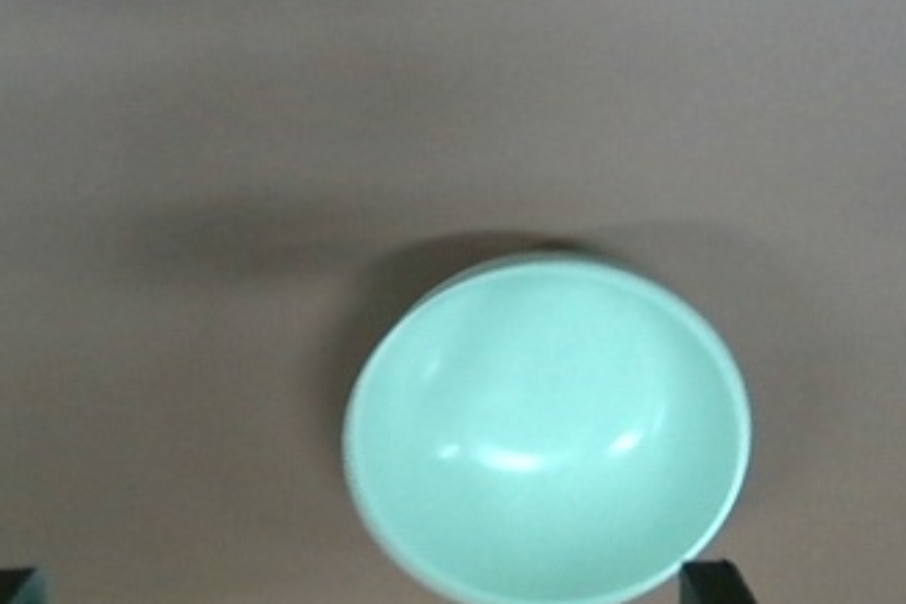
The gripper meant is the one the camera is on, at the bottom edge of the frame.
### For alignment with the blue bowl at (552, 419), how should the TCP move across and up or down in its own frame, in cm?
right 5.7 centimeters, down 5.8 centimeters

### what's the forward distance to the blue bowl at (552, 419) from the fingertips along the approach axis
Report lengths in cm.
about 24.2 centimeters

